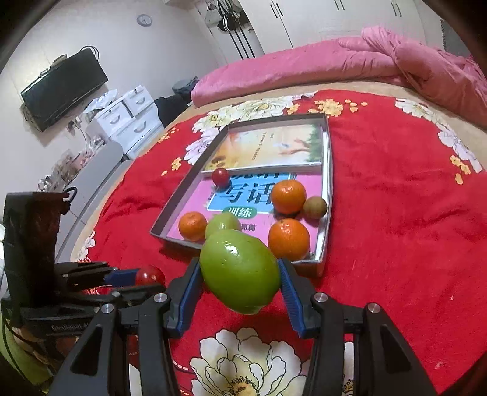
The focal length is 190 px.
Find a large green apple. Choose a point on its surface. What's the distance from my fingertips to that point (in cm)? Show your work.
Where the fingertips would meet: pixel (243, 264), depth ≈ 12.9 cm
Large green apple: pixel (240, 271), depth ≈ 9.1 cm
Forward = object depth - fingertip depth = 9.1 - 12.9 = -3.8 cm
Right of the fingertips ≈ -0.2 cm
Down from the fingertips ≈ -0.7 cm
Total distance = √(forward² + right² + down²) = √((-3.8)² + (-0.2)² + (-0.7)²) = 3.9 cm
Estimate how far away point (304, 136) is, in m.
0.303
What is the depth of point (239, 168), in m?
0.291
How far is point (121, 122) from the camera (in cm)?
112.6
